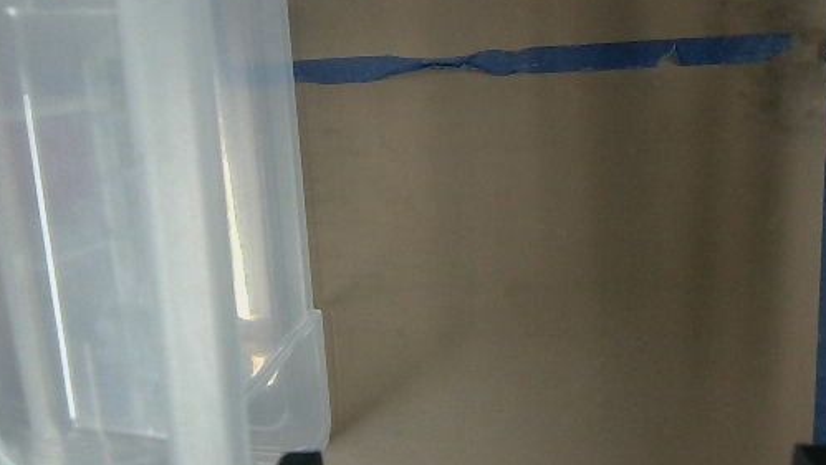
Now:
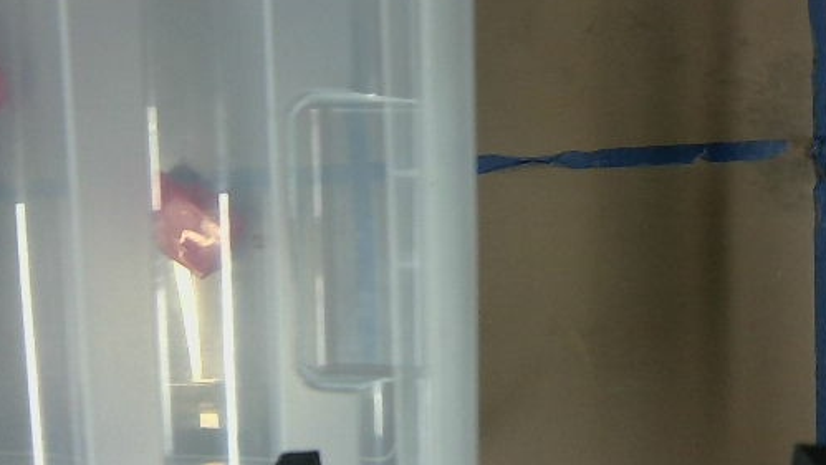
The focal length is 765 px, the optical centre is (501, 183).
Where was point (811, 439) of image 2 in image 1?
[808, 436]
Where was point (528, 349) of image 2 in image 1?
[440, 309]
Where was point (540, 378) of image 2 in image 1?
[455, 344]
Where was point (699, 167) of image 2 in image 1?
[665, 74]
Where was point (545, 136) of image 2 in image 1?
[453, 29]
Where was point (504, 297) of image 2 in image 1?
[406, 242]
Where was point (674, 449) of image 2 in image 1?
[627, 438]
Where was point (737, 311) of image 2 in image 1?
[713, 269]
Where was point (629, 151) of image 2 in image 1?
[568, 50]
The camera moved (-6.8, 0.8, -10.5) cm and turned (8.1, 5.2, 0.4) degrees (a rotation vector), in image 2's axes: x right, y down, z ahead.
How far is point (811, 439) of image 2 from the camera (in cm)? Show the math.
Match in image 1: (808, 436)
Lens distortion: small
With the camera's turn undone = (808, 436) rotated by (-8.1, -5.2, -0.4) degrees = (747, 550)
Shift in y = 550 - 439 = 111 px
Pixels from centre = 550 - 183 = 367 px
Depth = (focal length * move down - pixels from centre * move ahead) / shift = (765 * 0.8 - 367 * (-10.5)) / 111 = (612 - (-3853.5)) / 111 = 4465.5 / 111 = 40.2 cm
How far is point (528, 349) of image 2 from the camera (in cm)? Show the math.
Match in image 1: (440, 309)
Lens distortion: small
With the camera's turn undone = (440, 309) rotated by (-8.1, -5.2, -0.4) degrees = (367, 426)
Shift in x = 367 - 528 = -161 px
Pixels from centre = 367 - 501 = -134 px
Depth = (focal length * move right - pixels from centre * move ahead) / shift = (765 * (-6.8) - (-134) * (-10.5)) / (-161) = (-5202 - 1407) / (-161) = -6609 / (-161) = 41.0 cm
